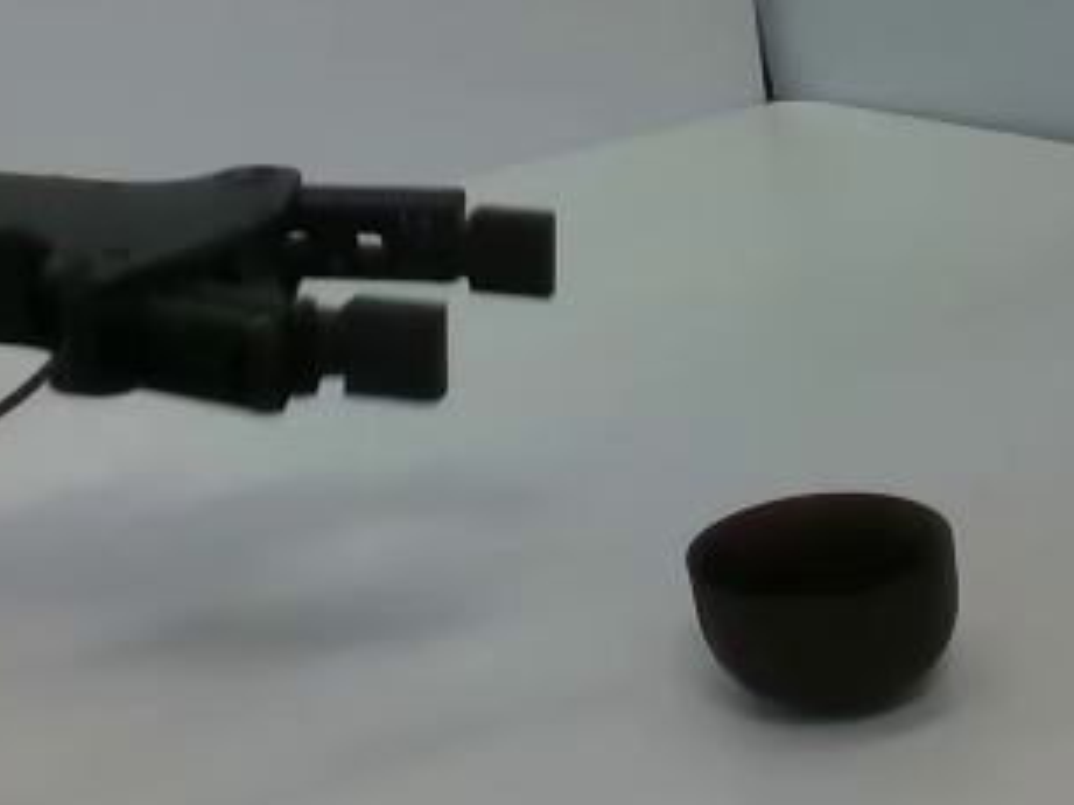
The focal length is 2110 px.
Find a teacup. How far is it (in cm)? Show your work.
Location: (827, 596)
Edges: (697, 607), (956, 607)
Size in pixels = 956 − 697 = 259 px
Actual size ≈ 4.8 cm
Distance from the camera = focal length × actual size ÷ size in pixels = 2110 × 4.8 ÷ 259 = 39.1 cm
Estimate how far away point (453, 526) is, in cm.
51.6
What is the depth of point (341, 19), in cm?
86.9
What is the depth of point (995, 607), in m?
0.432
